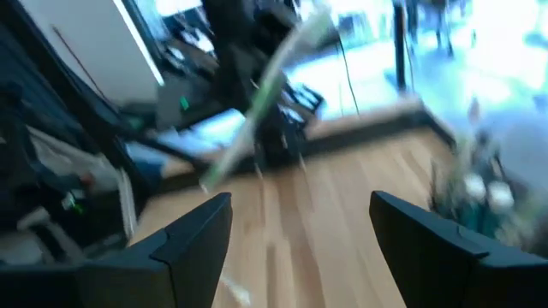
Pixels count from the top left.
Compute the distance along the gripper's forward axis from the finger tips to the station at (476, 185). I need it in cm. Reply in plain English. Depth-wise, along the approach, the station at (476, 185) lies in front of the fingers by 23.4 cm.
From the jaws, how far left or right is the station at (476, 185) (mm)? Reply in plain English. The lateral shift required before the jaws line up with the station at (476, 185) is 252 mm right.
